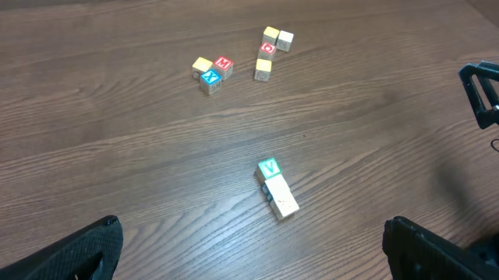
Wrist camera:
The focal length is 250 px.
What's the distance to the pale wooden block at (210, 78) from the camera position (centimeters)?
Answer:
47
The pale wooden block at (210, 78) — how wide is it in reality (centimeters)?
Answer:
4
